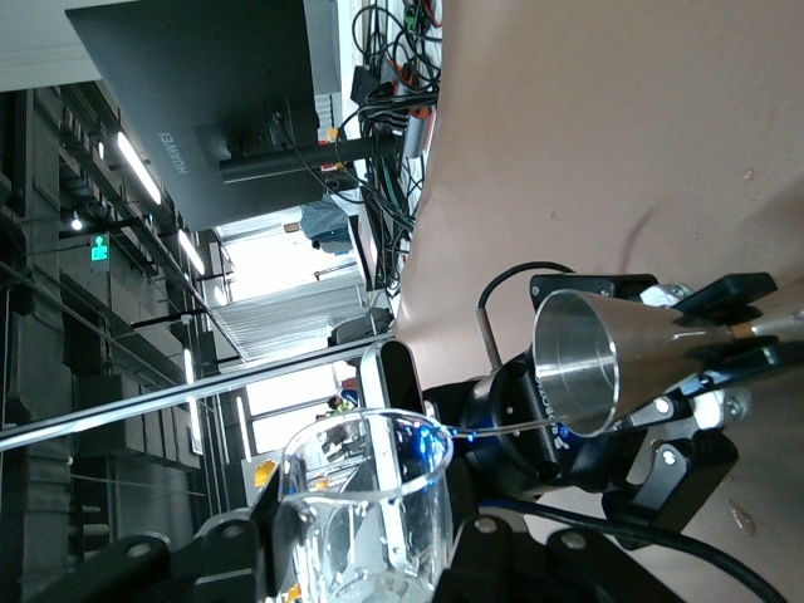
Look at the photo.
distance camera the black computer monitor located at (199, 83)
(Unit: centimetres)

77.7 centimeters

